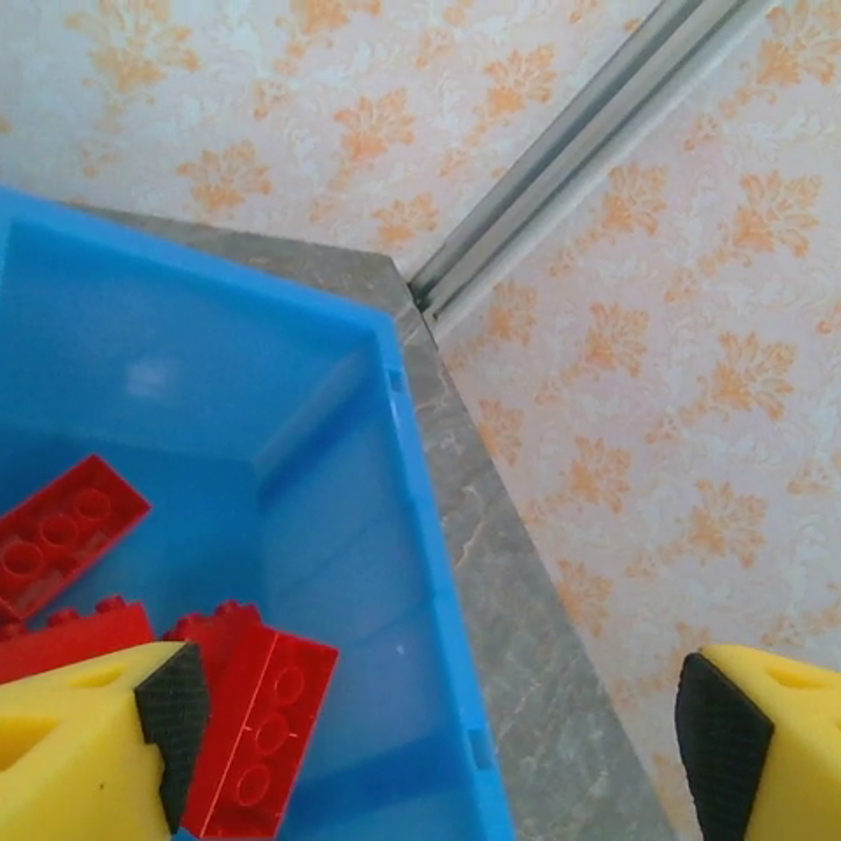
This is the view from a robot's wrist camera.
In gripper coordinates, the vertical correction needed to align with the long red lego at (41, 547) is 2.8 in down.
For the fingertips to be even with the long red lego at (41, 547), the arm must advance 4.9 in.
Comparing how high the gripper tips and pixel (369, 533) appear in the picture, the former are lower.
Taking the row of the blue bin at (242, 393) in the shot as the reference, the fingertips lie below it.
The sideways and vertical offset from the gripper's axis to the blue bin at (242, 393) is 3.4 in left and 1.8 in down.
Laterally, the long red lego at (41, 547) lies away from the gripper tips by 5.6 in left.
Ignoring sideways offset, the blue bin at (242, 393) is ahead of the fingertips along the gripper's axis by 7.9 in.
